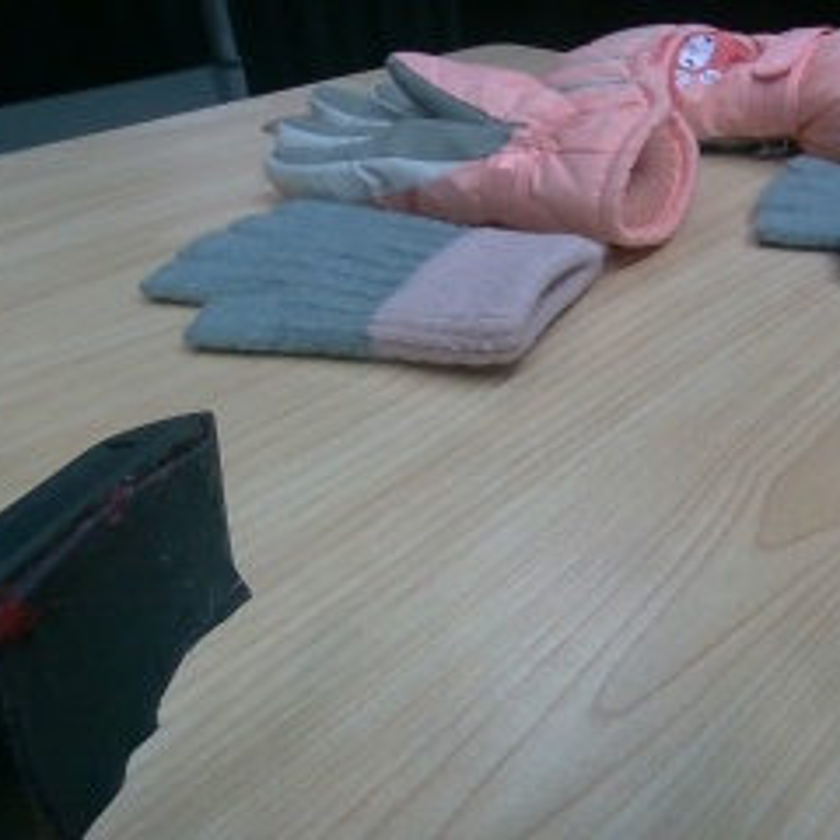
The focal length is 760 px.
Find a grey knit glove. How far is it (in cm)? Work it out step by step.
Location: (376, 278)
Edges: (163, 268), (579, 296)
Span in pixels = √((579 - 163)² + (296 - 268)²) = 417 px
Real span ≈ 15.6 cm
Distance = focal length · real span / span in pixels = 760 · 15.6 / 417 = 28.4 cm
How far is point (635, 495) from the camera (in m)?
0.19
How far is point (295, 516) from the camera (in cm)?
18.6
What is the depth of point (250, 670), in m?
0.15
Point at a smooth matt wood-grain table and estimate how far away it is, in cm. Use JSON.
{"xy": [656, 526], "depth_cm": 18.0}
